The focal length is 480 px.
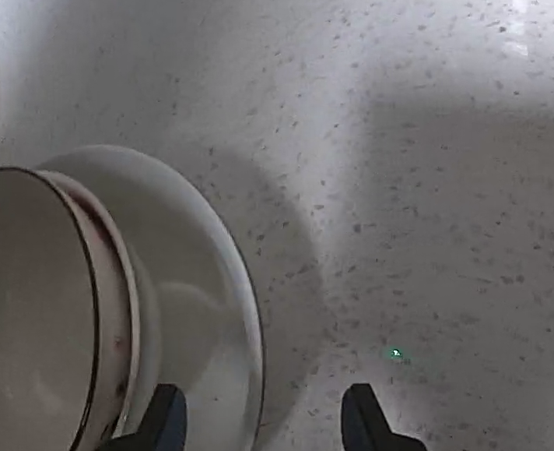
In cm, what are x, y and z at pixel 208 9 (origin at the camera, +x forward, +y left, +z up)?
(21.0, 3.1, 10.3)

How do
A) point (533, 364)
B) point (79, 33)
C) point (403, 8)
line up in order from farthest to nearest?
point (79, 33) → point (403, 8) → point (533, 364)

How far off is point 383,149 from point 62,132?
0.545ft

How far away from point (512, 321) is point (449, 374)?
2.7cm

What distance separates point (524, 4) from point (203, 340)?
0.18m

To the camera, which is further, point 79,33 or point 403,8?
point 79,33

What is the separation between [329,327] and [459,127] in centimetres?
8.4

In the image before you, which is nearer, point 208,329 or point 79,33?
point 208,329

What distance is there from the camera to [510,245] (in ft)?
0.47

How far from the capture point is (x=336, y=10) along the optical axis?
0.611ft

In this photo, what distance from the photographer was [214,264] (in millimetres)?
155

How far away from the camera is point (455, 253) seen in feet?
0.49

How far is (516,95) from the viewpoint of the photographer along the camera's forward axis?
0.508 feet

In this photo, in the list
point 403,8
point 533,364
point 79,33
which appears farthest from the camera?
point 79,33

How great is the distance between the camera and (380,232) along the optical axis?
161mm

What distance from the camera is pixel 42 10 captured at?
10.32 inches

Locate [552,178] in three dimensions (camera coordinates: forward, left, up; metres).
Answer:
(0.145, -0.094, 0.018)

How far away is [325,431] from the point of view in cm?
15.0

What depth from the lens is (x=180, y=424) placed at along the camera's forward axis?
0.326 feet

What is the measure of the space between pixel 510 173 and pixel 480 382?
2.77 inches

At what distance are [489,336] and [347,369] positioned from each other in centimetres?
4.8

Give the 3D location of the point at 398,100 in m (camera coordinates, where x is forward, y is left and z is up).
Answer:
(0.170, -0.045, 0.047)

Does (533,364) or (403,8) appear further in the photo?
(403,8)
